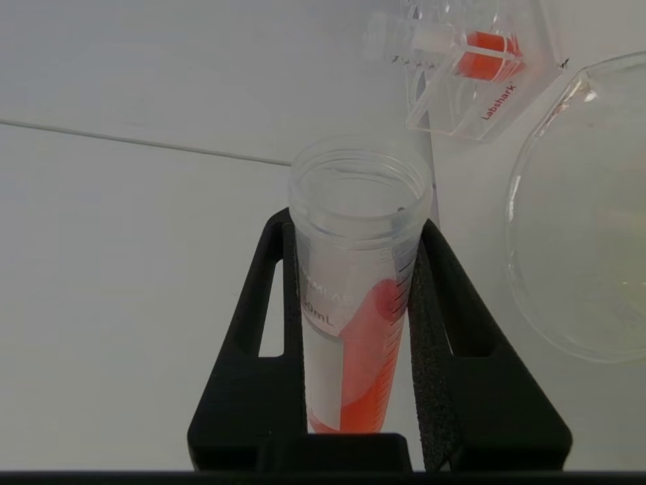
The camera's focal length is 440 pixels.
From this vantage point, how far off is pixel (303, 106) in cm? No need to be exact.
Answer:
47
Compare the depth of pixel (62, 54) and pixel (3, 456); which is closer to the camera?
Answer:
pixel (3, 456)
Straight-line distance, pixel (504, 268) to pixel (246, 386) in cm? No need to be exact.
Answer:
32
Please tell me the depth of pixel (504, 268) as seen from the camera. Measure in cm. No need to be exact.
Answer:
35
